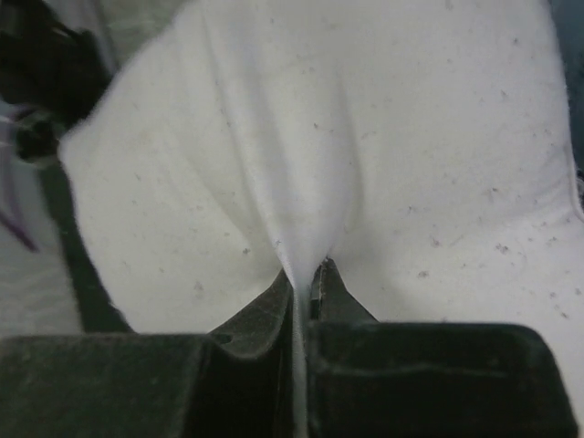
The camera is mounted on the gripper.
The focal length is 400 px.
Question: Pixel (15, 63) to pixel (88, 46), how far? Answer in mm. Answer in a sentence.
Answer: Taking depth into account, pixel (15, 63) and pixel (88, 46) are 85 millimeters apart.

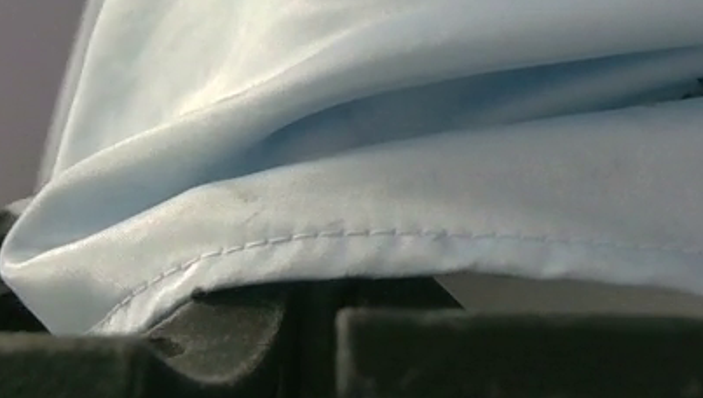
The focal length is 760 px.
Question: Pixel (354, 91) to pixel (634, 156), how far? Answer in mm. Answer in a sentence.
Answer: Taking depth into account, pixel (354, 91) and pixel (634, 156) are 38 millimeters apart.

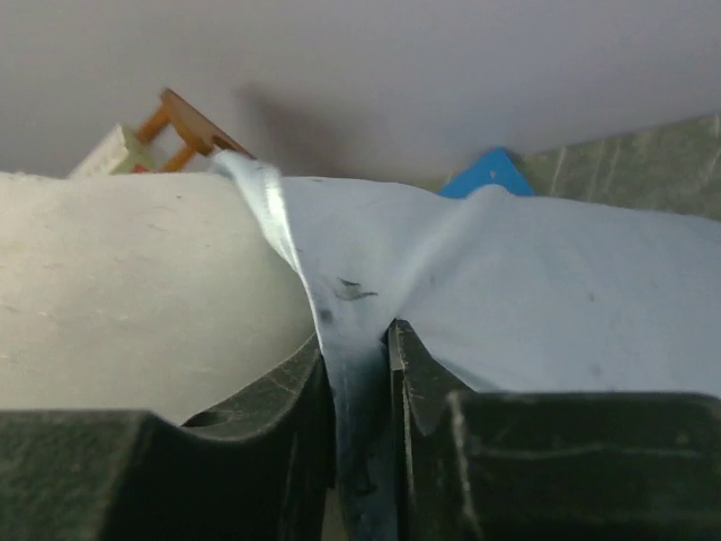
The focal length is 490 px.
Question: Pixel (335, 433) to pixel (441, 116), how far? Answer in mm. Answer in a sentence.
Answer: Taking depth into account, pixel (335, 433) and pixel (441, 116) are 522 millimeters apart.

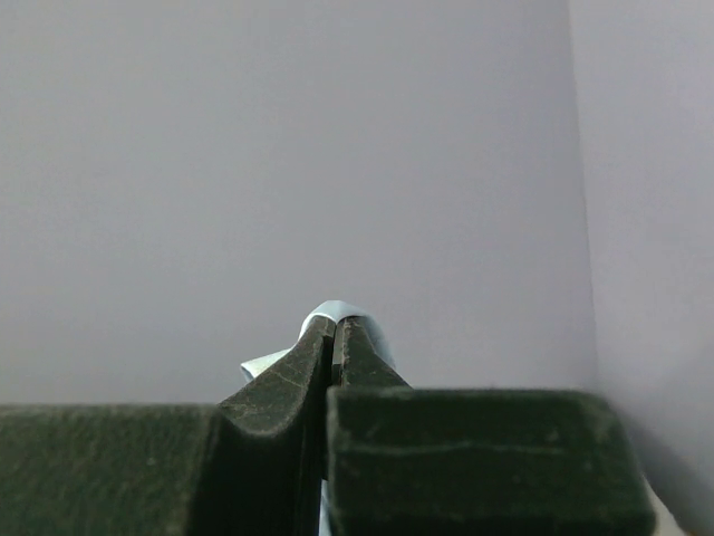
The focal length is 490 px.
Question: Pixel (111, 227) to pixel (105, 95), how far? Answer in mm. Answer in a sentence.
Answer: Taking depth into account, pixel (111, 227) and pixel (105, 95) are 149 millimeters apart.

